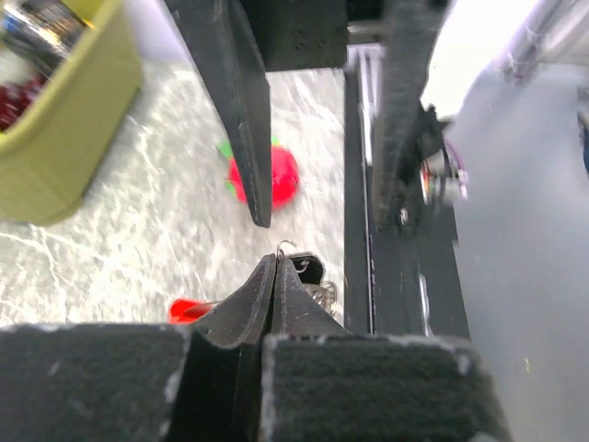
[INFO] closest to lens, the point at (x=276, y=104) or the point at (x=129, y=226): The point at (x=129, y=226)
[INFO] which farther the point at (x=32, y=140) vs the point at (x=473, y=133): The point at (x=473, y=133)
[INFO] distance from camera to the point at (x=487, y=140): 59.5cm
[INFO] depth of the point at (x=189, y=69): 66.6cm
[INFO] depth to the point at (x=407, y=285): 46.3cm
